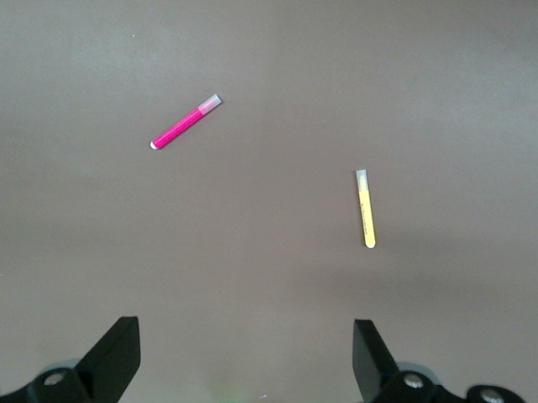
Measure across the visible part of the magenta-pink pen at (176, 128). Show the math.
Real span ≈ 13.4 cm
Endpoints: (151, 148), (218, 97)
Span in pixels = √((218 - 151)² + (148 - 97)²) = 84 px
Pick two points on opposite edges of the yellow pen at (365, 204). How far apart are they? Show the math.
Real span ≈ 13.0 cm
Endpoints: (361, 170), (370, 247)
Span in pixels = √((370 - 361)² + (247 - 170)²) = 78 px
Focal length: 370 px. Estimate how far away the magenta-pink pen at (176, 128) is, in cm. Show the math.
Distance from the camera = focal length · real span / span in pixels = 370 · 13.4 / 84 = 59.0 cm
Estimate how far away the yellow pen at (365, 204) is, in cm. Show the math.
Distance from the camera = focal length · real span / span in pixels = 370 · 13.0 / 78 = 61.7 cm
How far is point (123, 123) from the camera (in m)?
0.58
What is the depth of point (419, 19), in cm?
55.4
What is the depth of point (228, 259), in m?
0.62
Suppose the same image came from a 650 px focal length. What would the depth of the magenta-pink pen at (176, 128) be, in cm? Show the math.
Distance from the camera = focal length · real span / span in pixels = 650 · 13.4 / 84 = 103.7 cm
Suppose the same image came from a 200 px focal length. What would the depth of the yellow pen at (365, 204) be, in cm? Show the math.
Distance from the camera = focal length · real span / span in pixels = 200 · 13.0 / 78 = 33.3 cm
